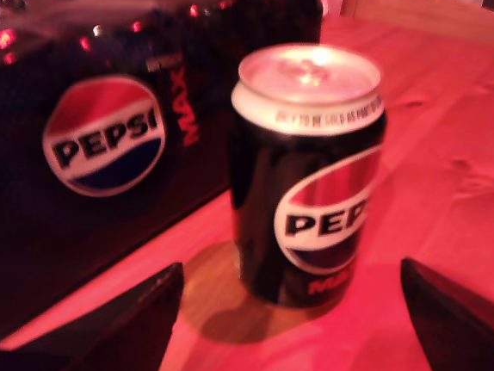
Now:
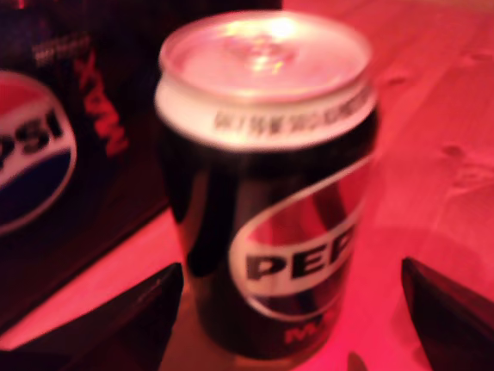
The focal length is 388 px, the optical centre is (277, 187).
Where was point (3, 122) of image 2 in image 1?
[120, 113]
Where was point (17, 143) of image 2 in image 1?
[128, 129]
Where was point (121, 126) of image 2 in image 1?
[195, 125]
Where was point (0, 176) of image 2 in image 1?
[114, 152]
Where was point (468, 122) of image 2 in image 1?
[476, 141]
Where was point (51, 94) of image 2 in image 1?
[153, 95]
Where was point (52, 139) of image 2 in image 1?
[150, 128]
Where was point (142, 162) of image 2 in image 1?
[206, 153]
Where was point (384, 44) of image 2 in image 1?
[405, 72]
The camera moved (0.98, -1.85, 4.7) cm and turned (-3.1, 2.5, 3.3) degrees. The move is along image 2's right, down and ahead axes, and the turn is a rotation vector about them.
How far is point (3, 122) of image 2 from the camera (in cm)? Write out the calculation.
Same point in image 1: (120, 113)
Lens distortion: small
Corrected for the turn = (120, 113) rotated by (3.1, -2.5, -3.3) degrees = (93, 99)
Disparity in x = 93 - 3 = 90 px
Pixels from centre = 93 - 277 = -184 px
Depth = (focal length * move right - pixels from centre * move ahead) / disparity = (388 * 0.98 - (-184) * 4.7) / 90 = (380.24 - (-864.8)) / 90 = 1245.04 / 90 = 13.8 cm
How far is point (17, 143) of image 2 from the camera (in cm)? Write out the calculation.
Same point in image 1: (128, 129)
Lens distortion: small
Corrected for the turn = (128, 129) rotated by (3.1, -2.5, -3.3) degrees = (103, 116)
Disparity in x = 103 - 17 = 86 px
Pixels from centre = 103 - 277 = -174 px
Depth = (focal length * move right - pixels from centre * move ahead) / disparity = (388 * 0.98 - (-174) * 4.7) / 86 = (380.24 - (-817.8)) / 86 = 1198.04 / 86 = 13.9 cm
